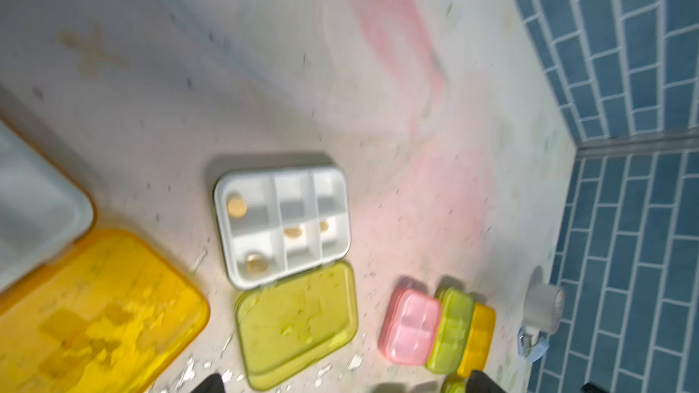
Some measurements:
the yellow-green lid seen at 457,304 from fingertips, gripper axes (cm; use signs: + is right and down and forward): [+13.9, +13.4, +18.3]
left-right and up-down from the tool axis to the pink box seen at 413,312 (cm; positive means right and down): [+7.1, +10.6]
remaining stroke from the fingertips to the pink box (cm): 14.0
